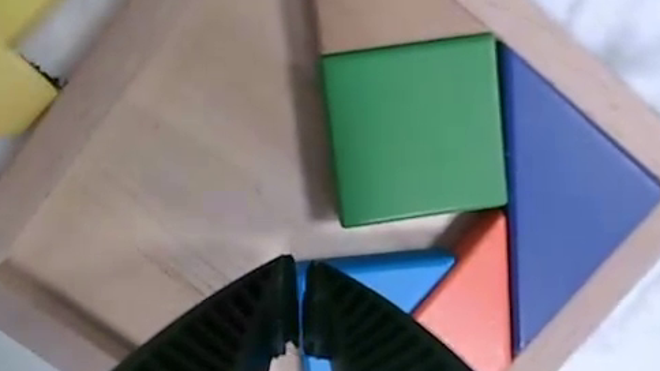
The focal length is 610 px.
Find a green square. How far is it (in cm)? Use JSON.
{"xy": [413, 128], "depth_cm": 12.3}
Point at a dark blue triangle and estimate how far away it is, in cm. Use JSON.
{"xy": [570, 193], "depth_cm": 12.7}
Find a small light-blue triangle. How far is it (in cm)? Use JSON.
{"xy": [400, 278], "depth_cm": 12.9}
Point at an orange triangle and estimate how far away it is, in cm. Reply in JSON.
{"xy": [477, 293], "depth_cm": 13.0}
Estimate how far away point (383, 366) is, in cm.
9.6
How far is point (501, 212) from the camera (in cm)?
12.8
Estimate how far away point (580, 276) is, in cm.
13.1
